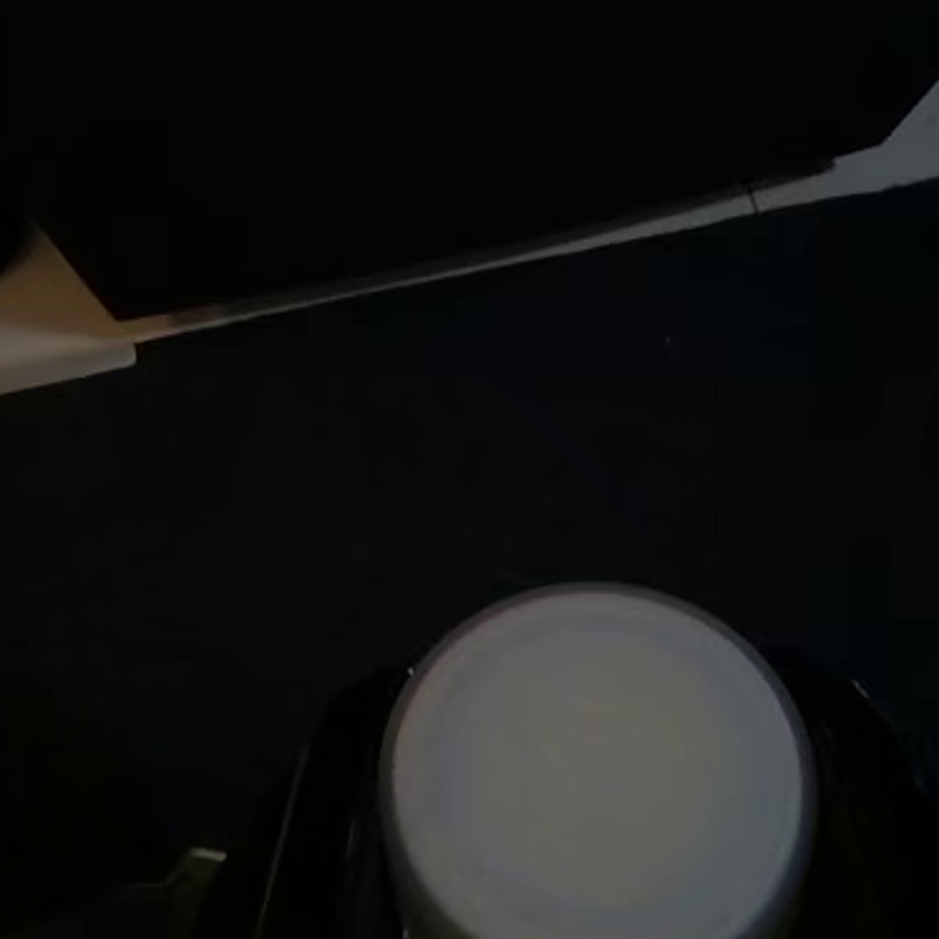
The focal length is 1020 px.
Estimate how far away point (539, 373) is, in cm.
67.9
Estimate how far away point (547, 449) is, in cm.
67.0
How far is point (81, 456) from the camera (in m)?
0.65
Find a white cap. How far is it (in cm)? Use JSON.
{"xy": [597, 776], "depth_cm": 7.5}
